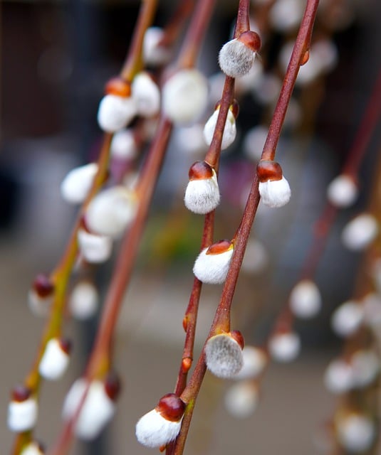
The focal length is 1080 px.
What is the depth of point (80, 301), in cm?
30.0
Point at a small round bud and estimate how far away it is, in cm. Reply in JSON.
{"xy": [185, 96], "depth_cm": 23.6}
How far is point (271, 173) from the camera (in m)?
0.188
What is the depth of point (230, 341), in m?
0.182
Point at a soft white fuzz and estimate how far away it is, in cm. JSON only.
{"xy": [90, 408], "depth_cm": 24.8}
